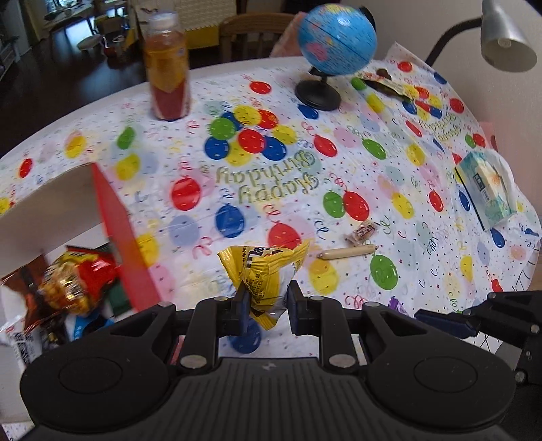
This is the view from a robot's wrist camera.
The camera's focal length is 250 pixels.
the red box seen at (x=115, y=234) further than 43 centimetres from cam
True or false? false
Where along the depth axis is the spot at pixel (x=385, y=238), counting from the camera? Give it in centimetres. around 34.8 centimetres
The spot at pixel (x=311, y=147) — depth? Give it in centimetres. around 39.9 centimetres
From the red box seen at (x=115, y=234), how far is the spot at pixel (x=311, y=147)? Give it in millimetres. around 318 millimetres
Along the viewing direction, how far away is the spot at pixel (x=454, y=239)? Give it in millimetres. around 372 millimetres
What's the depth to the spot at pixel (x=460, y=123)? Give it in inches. around 19.3 inches
